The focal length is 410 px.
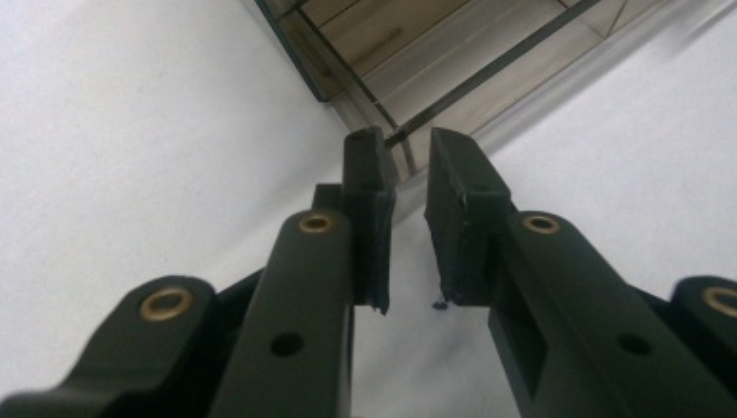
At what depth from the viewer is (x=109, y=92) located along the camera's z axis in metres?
0.16

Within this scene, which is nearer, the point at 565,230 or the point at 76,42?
the point at 565,230

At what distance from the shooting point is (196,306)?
0.06 meters

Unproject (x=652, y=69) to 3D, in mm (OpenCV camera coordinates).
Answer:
(84, -41, 118)

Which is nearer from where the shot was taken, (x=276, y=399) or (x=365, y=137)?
(x=276, y=399)

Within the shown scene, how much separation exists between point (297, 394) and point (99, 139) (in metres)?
0.15

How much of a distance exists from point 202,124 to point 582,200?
12.5cm

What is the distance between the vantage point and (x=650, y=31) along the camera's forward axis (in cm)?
12.1

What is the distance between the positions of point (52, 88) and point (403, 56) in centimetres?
14.3

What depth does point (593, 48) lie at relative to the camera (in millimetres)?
124

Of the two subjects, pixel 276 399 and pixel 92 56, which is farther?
pixel 92 56

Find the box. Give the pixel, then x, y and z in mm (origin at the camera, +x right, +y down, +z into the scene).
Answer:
(430, 33), at (21, -60, 138)

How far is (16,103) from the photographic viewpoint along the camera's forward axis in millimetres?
169

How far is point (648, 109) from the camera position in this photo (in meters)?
0.11

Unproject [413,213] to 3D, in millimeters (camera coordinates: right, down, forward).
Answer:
(13, 1, 118)

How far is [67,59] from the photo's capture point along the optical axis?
6.75 inches

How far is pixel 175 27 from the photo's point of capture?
165 mm
